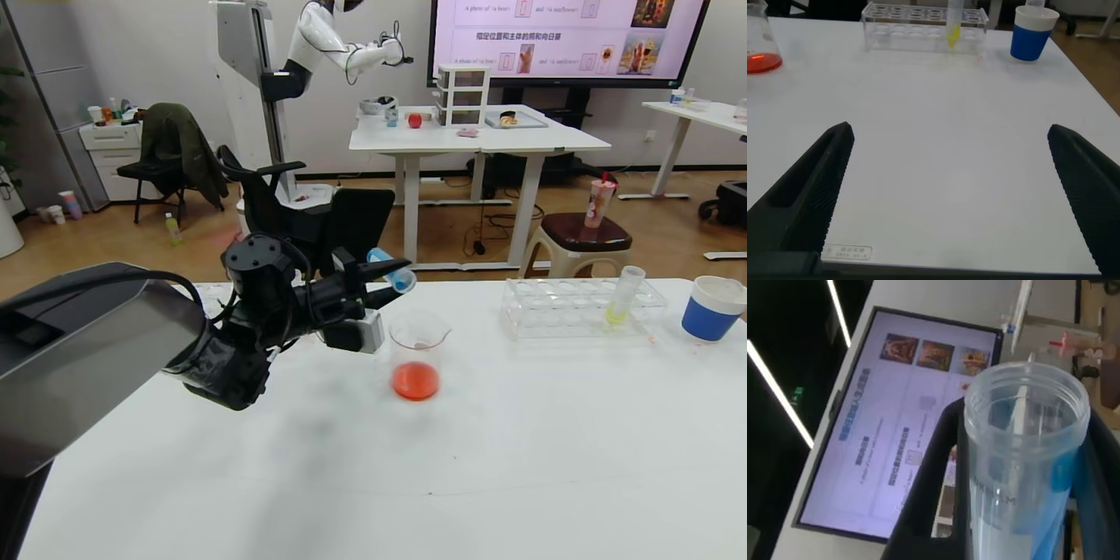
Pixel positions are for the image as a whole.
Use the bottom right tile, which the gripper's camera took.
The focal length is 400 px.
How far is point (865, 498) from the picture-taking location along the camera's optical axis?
2.861 m

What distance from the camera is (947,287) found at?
4035 mm

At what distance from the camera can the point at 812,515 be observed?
112.20 inches

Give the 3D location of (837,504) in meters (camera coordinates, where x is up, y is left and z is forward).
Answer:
(-0.586, 0.653, 2.865)

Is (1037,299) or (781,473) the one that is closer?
(1037,299)

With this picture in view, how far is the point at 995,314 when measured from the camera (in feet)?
12.675

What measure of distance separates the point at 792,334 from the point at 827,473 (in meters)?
2.823

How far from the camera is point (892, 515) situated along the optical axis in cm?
278.6

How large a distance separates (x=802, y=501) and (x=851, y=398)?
85.0cm

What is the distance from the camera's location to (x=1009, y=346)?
145.58 inches

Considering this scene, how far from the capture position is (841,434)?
10.224 feet

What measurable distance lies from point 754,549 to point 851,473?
258.7 centimetres

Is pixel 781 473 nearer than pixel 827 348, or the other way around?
pixel 781 473

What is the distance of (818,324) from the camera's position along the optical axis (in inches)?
220.18

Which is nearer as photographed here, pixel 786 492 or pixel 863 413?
pixel 863 413

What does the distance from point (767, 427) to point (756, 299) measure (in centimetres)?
144.8

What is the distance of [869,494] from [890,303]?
1997 millimetres

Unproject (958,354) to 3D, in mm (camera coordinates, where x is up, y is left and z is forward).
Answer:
(547, -223, 3362)

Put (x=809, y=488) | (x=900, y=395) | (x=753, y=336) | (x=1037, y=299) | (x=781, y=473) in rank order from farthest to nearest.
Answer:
(x=781, y=473)
(x=753, y=336)
(x=1037, y=299)
(x=900, y=395)
(x=809, y=488)

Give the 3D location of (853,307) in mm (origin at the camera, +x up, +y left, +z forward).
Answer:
(1631, 1142, 6093)

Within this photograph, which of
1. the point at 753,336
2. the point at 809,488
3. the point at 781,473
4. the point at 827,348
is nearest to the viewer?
the point at 809,488

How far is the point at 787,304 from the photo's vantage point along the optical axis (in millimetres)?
5056

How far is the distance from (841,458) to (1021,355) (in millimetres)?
1890
